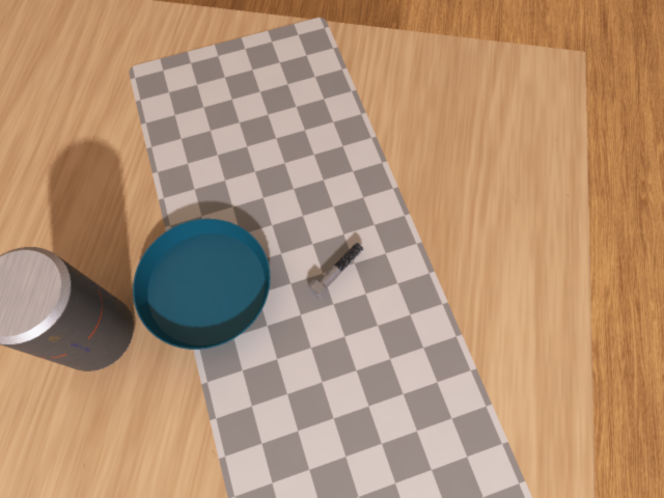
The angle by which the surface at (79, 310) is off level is 90 deg.
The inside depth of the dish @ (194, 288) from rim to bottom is 1.7 cm.
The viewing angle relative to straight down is 22 deg.
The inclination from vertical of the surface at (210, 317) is 90 deg.
